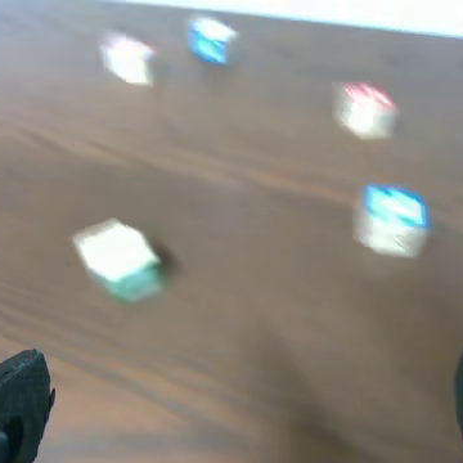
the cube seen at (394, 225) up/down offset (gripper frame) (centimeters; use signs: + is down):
3.8
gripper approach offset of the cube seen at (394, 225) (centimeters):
17.5
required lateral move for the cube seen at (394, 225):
right
